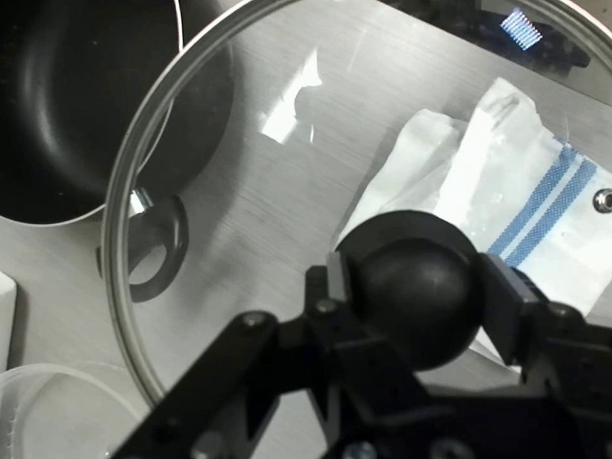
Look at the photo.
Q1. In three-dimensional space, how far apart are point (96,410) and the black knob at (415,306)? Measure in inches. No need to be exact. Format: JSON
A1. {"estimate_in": 17}

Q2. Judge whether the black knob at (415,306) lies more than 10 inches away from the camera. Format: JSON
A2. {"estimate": false}

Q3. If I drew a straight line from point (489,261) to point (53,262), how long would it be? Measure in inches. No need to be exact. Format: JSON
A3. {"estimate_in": 18}

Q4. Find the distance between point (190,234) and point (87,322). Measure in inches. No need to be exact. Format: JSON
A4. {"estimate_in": 6}

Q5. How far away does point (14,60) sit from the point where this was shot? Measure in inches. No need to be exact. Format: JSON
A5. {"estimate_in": 18}

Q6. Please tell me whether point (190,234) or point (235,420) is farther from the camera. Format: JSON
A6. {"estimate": "point (190,234)"}

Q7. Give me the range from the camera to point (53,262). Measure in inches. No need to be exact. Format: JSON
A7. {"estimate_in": 19}

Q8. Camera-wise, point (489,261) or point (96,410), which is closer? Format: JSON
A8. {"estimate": "point (489,261)"}

